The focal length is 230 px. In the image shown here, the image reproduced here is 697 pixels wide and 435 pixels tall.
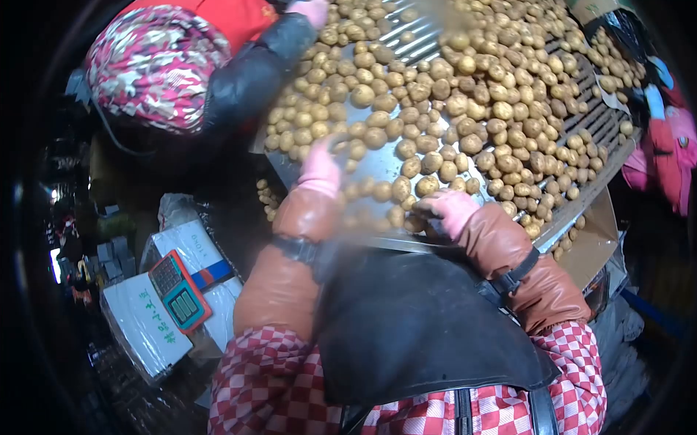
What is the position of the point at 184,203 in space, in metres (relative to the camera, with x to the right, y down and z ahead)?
(-0.951, -0.080, 1.049)

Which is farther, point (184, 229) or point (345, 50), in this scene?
point (184, 229)

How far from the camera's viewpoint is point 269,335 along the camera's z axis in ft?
0.80

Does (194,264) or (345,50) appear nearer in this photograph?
(345,50)

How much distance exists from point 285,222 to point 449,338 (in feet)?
0.94

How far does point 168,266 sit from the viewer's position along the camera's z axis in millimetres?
556

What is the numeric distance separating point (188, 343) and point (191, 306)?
365mm

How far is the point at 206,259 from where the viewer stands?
2.708 feet

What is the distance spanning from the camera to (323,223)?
1.189 feet

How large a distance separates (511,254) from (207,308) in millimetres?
794

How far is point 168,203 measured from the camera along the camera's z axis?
93.6 cm

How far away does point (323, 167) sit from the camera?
0.38 meters

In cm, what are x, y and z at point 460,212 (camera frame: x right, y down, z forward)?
(18.6, -0.9, 34.5)

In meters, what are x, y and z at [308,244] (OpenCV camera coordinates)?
(-0.065, 0.043, 0.363)

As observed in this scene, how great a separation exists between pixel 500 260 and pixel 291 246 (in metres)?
0.33

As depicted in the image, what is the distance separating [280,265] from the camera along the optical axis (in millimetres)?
337

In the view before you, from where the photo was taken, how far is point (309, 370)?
0.16m

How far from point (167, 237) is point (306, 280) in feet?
2.43

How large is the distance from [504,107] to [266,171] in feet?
2.92

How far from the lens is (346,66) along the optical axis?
46.4 cm
